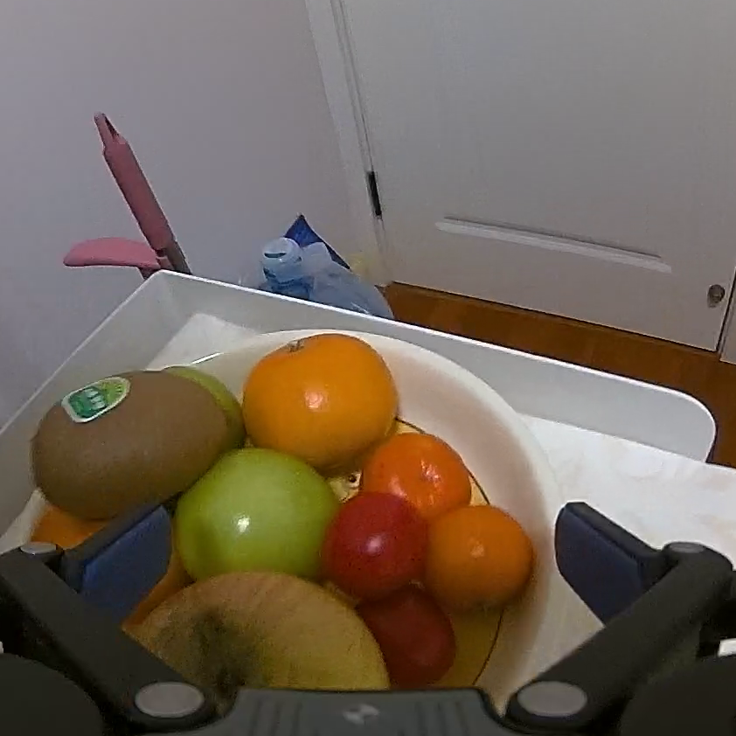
The red tomato at (376, 538) width in inches?
Answer: 1.2 inches
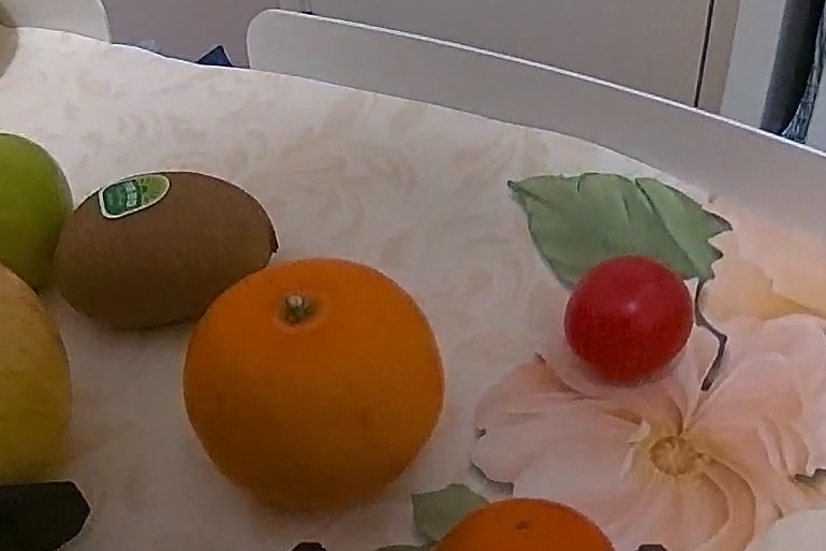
The orange at (312, 367) width in inches?
Answer: 2.2 inches
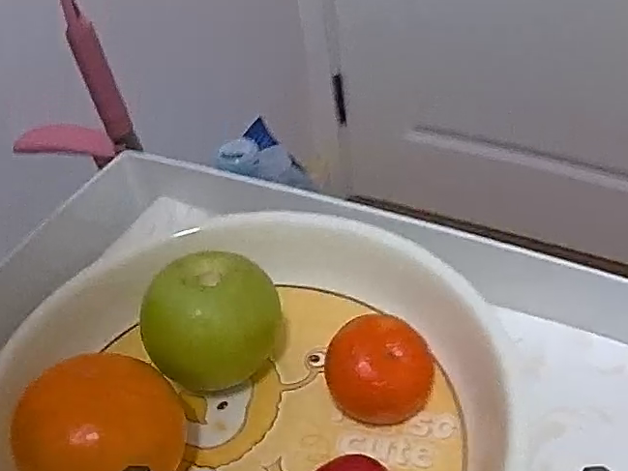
The large apple at (209, 320) width in inches?
Answer: 2.1 inches
